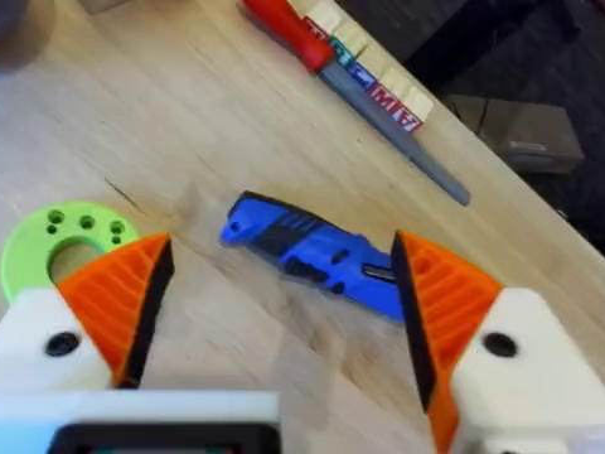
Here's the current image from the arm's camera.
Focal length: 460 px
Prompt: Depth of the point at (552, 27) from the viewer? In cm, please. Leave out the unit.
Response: 244

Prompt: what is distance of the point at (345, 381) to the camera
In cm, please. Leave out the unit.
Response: 37

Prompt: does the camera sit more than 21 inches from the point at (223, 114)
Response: no

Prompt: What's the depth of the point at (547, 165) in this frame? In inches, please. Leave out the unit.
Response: 73

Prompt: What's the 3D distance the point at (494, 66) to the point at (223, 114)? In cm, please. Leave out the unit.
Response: 205

